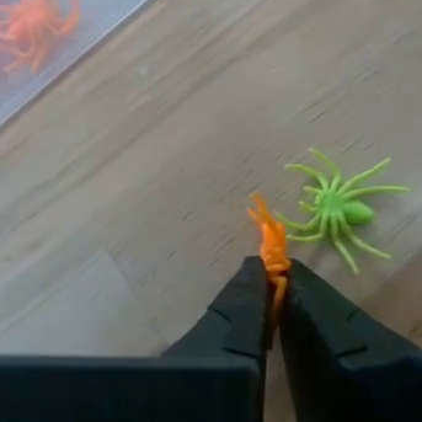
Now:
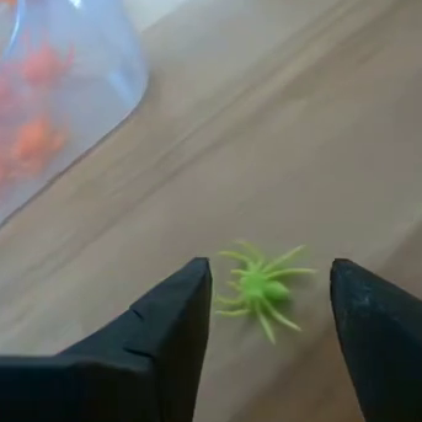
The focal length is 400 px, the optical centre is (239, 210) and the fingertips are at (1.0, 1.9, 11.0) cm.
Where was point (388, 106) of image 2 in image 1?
out of view
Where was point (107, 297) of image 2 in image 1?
[144, 222]
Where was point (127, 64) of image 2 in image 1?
out of view
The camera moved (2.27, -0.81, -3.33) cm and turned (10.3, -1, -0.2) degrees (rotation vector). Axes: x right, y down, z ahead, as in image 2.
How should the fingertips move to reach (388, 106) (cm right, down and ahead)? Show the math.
In image 1: out of view, so can't triangulate
Depth by eye ≈ 14.6 cm
Right of the camera = (x - centre x) × depth / focal length = (388 - 239) × 14.6 / 400 = 5.4 cm
Down from the camera = (y - centre y) × depth / focal length = (106 - 210) × 14.6 / 400 = -3.8 cm
Offset = (right, down, depth) - fingertips = (5.4, -3.8, 14.6) - (1.0, 1.9, 11.0) = (4.4, -5.7, 3.6) cm
Between the fingers? no
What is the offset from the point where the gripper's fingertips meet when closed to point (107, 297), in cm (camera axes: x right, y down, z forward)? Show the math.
In image 1: (144, 222)
Lens distortion: small
With the camera's turn undone = (144, 222) rotated by (-10.3, 1, 0.2) degrees = (149, 295)
Parallax in x = 149 - 107 = 42 px
Pixels from centre = 149 - 239 = -90 px
Depth = (focal length × move right - pixels from centre × move ahead) / parallax = (400 × 2.27 - (-90) × (-3.33)) / 42 = (908 - 299.7) / 42 = 608.3 / 42 = 14.5 cm
Right of the camera = (x - centre x) × depth / focal length = (107 - 239) × 14.5 / 400 = -4.8 cm
Down from the camera = (y - centre y) × depth / focal length = (297 - 210) × 14.5 / 400 = 3.2 cm
Offset = (right, down, depth) - fingertips = (-4.8, 3.2, 14.5) - (1.0, 1.9, 11.0) = (-5.8, 1.3, 3.5) cm
Between the fingers? no
